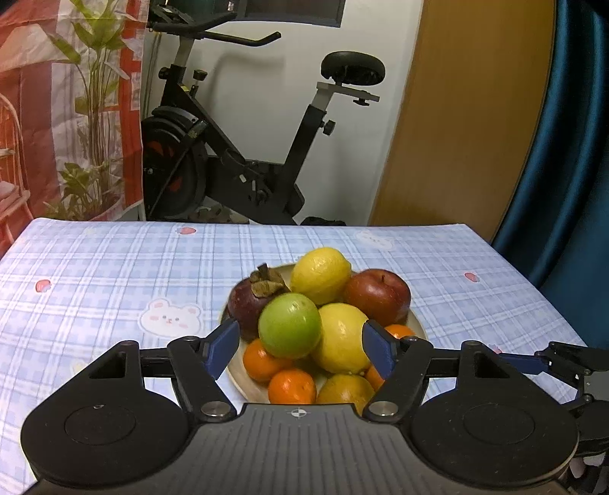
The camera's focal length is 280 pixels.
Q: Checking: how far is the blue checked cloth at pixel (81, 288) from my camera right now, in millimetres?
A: Depth: 256 millimetres.
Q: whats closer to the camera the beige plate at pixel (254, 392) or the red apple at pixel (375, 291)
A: That's the beige plate.
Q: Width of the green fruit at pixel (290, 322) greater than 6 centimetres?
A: No.
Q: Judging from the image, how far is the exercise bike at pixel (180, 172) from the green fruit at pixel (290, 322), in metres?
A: About 1.057 metres, straight-line.
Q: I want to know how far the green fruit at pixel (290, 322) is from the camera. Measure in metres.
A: About 0.183 metres.
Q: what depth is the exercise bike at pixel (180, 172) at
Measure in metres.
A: That's 1.044 metres.
